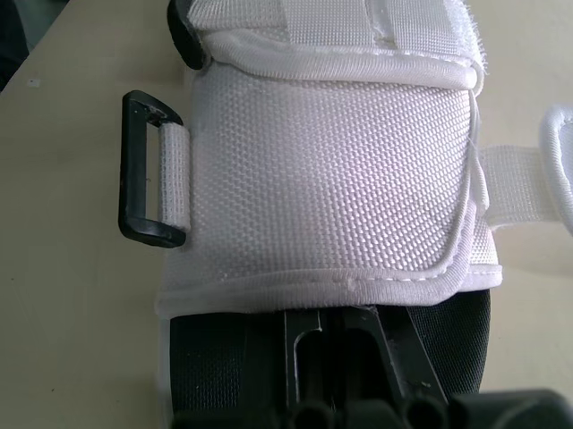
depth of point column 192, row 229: 7.7 centimetres.
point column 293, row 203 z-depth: 7.1 centimetres.
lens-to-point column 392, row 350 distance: 6.0 centimetres.
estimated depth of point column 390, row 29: 8.3 centimetres.
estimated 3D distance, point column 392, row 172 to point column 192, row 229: 4.5 centimetres.
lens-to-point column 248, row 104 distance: 7.9 centimetres.
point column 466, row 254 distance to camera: 7.6 centimetres.
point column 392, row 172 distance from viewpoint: 7.6 centimetres.
